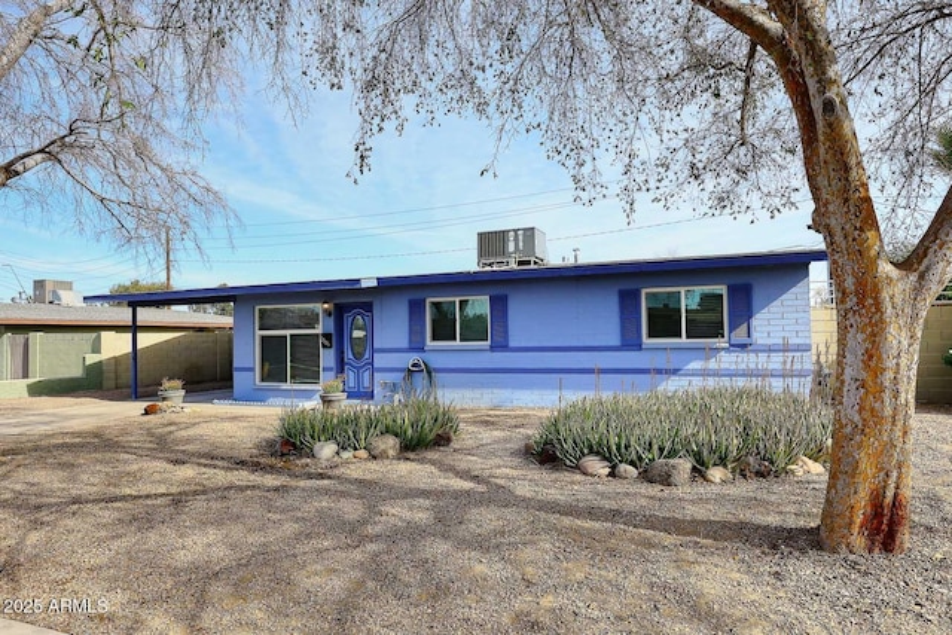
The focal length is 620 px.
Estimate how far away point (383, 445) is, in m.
6.871
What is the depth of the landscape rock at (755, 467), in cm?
574.2
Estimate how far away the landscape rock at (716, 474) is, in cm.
558.2
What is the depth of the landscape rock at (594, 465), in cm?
595.7
